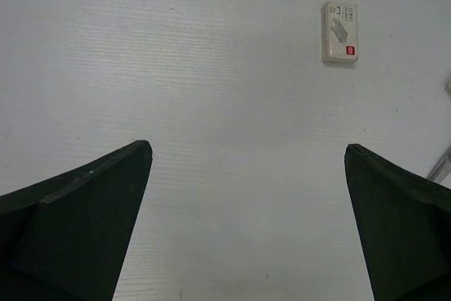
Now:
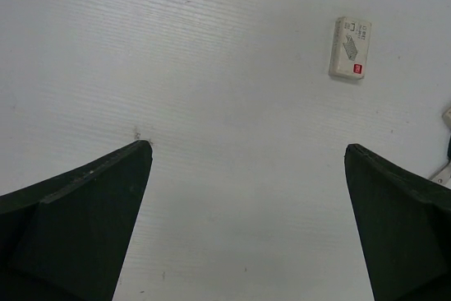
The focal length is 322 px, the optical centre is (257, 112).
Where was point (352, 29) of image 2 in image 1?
[338, 12]
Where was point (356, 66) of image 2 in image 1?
[349, 48]
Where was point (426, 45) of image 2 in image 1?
[416, 20]
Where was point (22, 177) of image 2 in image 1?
hidden
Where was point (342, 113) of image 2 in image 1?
[343, 98]
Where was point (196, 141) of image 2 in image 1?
[197, 145]
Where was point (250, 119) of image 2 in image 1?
[249, 117]
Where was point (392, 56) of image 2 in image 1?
[383, 35]
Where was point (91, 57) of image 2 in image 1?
[81, 76]
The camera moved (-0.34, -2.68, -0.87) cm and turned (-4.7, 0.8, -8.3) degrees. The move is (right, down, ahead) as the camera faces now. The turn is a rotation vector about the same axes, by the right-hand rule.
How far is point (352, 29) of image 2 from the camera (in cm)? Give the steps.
Same point in image 1: (338, 12)
Lens distortion: small
With the camera's turn undone = (338, 12) rotated by (4.7, -0.8, 8.3) degrees = (351, -4)
Parallax in y = -4 - 29 = -33 px
Pixels from centre = -4 - 112 = -116 px
Depth = (focal length · move down - pixels from centre · move ahead) / parallax = (322 · (-2.68) - (-116) · (-0.87)) / (-33) = (-862.96 - 100.92) / (-33) = -963.88 / (-33) = 29.2 cm
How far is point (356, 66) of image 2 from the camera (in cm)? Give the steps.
Same point in image 1: (349, 48)
Lens distortion: small
With the camera's turn undone = (349, 48) rotated by (4.7, -0.8, 8.3) degrees = (356, 34)
Parallax in y = 34 - 66 = -32 px
Pixels from centre = 34 - 112 = -78 px
Depth = (focal length · move down - pixels from centre · move ahead) / parallax = (322 · (-2.68) - (-78) · (-0.87)) / (-32) = (-862.96 - 67.86) / (-32) = -930.82 / (-32) = 29.1 cm
